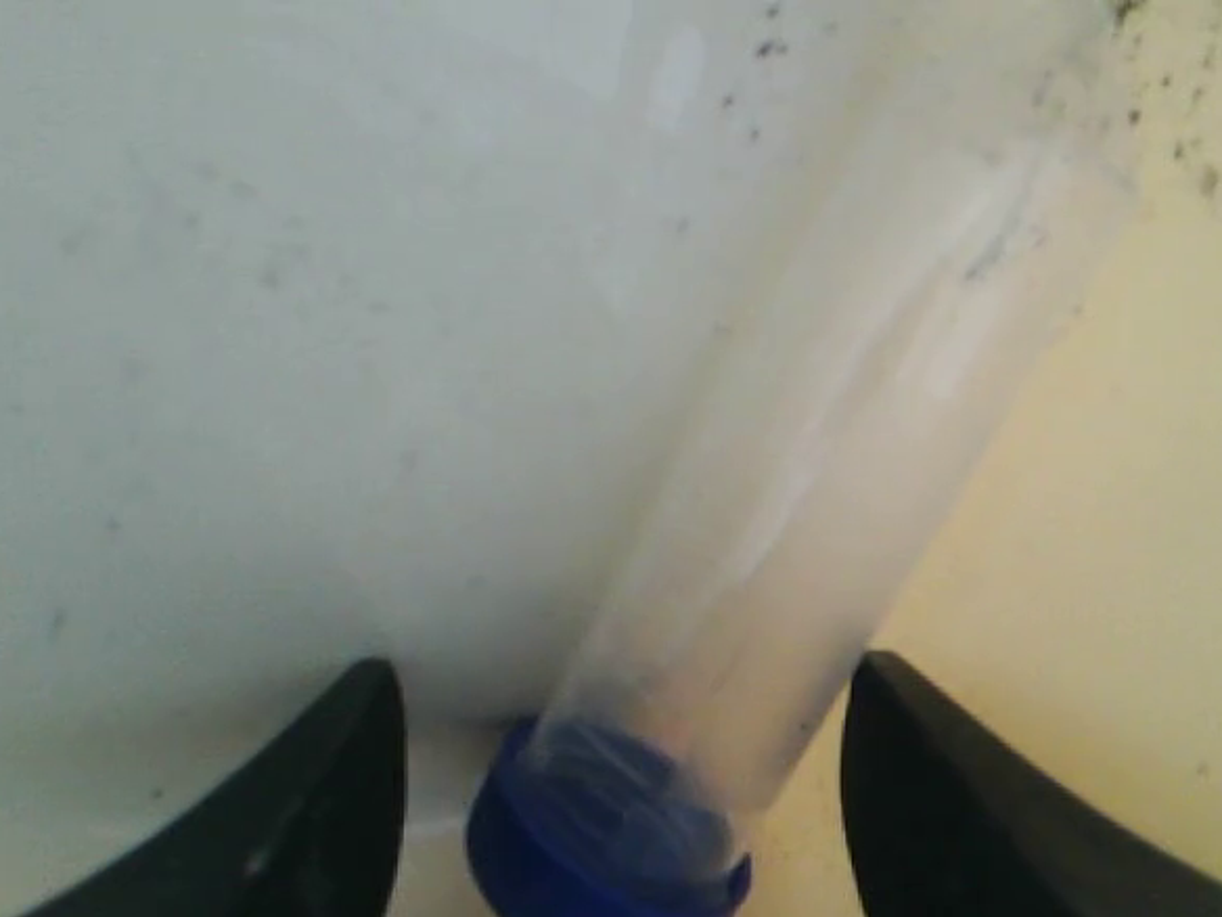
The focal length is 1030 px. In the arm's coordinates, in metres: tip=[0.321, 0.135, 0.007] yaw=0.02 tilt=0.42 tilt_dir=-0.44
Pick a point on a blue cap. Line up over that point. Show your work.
Blue cap: at (595, 890)
Where the gripper would land: (617, 732)
Offset right in the image ~ -0.008 m
Offset up in the image ~ -0.005 m
Image right, in the arm's axes = (cos(yaw), sin(yaw)) = (cos(0.02), sin(0.02)) = (1.000, 0.020)
Image up, in the arm's axes = (-sin(yaw), cos(yaw)) = (-0.020, 1.000)
Move = offset right * image right + offset up * image up = -0.008 * (1.000, 0.020) + (-0.005) * (-0.020, 1.000) = (-0.008, -0.005) m
New position = tip + move = (0.321, 0.135) + (-0.008, -0.005) = (0.313, 0.130) m
Length of the move = sqrt((-0.008)**2 + (-0.005)**2) = 0.009 m
Lined up before moving (within 0.02 m)? 0.009 < 0.02, so yes
